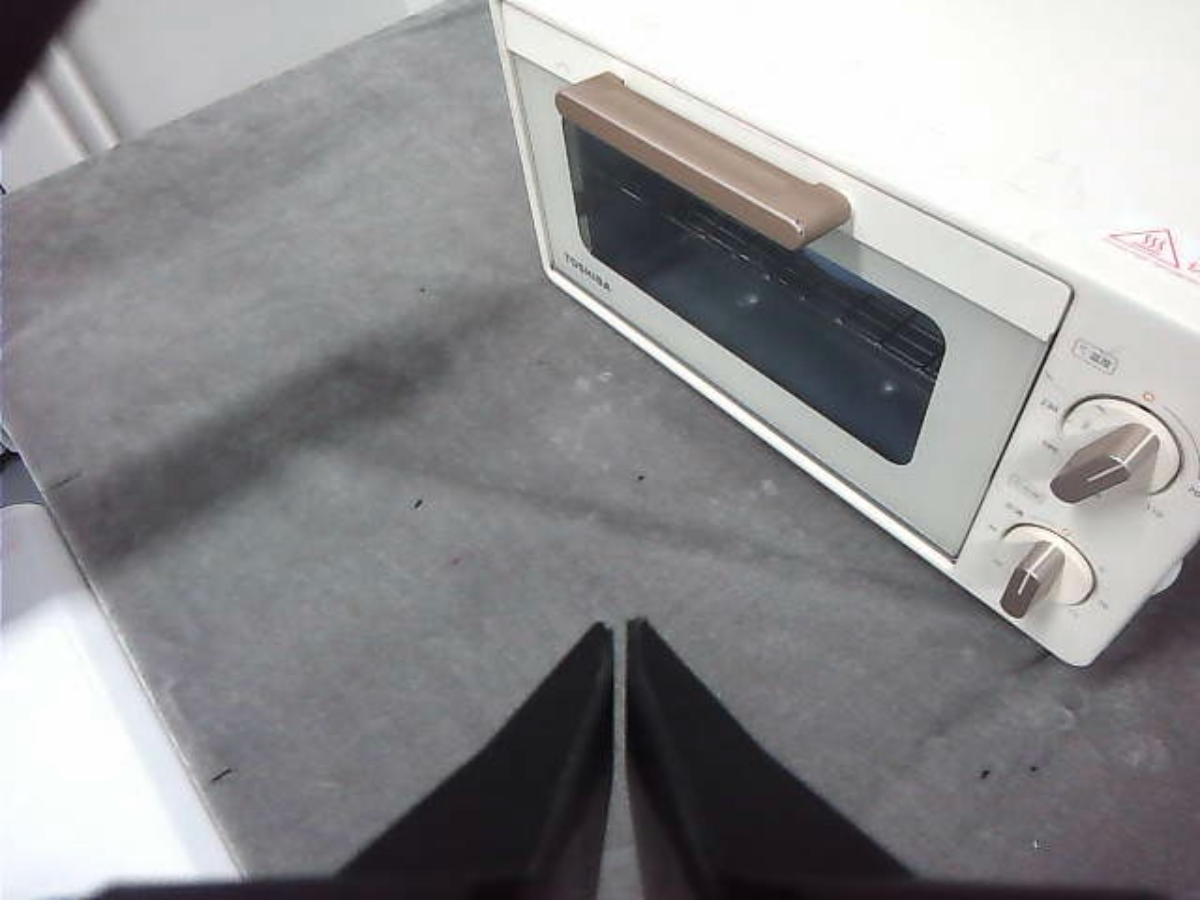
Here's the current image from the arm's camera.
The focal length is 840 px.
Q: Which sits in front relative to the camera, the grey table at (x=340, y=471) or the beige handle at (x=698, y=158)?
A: Pretty sure it's the beige handle.
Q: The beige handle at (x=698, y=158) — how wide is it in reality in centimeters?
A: It measures about 2.5 centimetres.
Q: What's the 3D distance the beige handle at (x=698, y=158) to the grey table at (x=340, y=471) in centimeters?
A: Around 27.7 centimetres, point to point.
